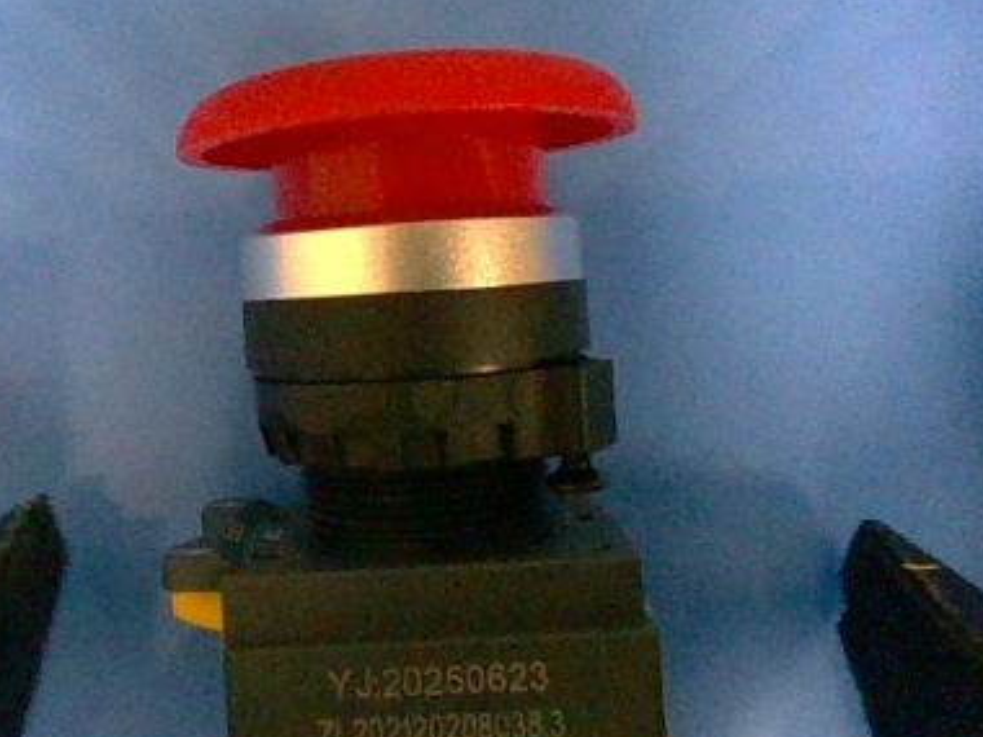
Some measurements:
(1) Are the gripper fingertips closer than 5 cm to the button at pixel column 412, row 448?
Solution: Yes.
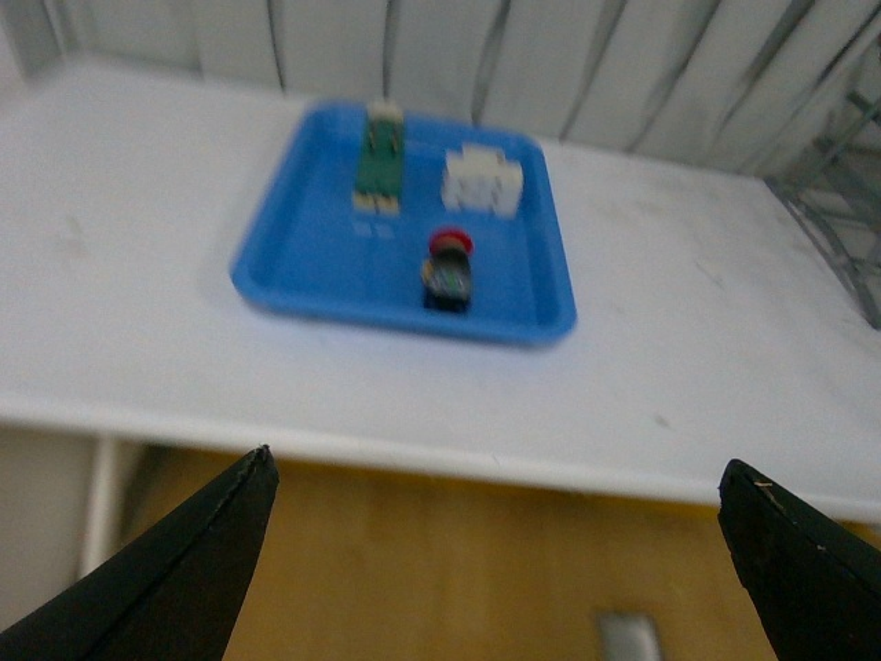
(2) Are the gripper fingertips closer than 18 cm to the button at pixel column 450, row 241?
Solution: No.
